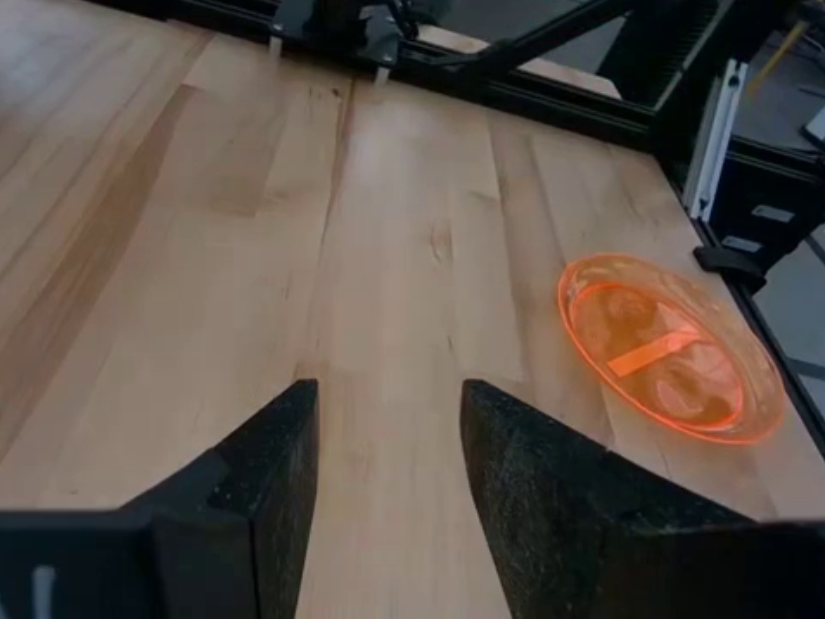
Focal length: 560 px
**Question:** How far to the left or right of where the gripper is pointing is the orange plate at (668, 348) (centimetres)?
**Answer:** right: 20.8 centimetres

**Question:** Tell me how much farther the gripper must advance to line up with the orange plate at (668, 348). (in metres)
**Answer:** 0.254 metres

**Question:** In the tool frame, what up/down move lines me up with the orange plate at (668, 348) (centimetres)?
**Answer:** down: 9.7 centimetres

